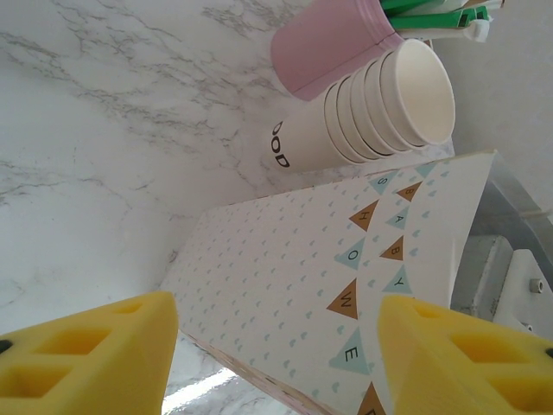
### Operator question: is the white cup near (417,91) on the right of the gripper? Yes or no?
yes

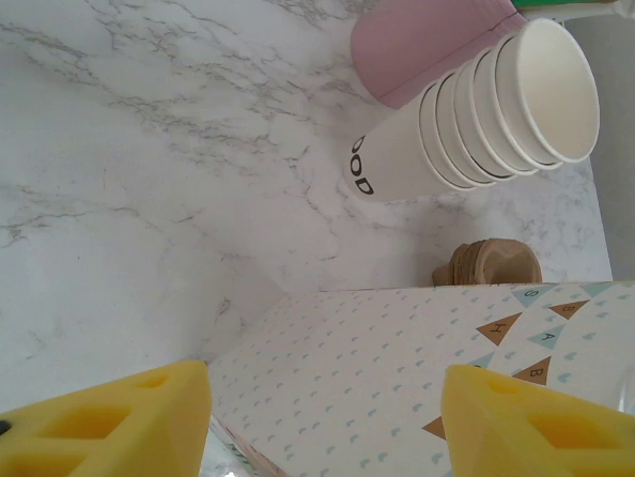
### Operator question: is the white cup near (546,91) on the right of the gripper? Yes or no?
yes

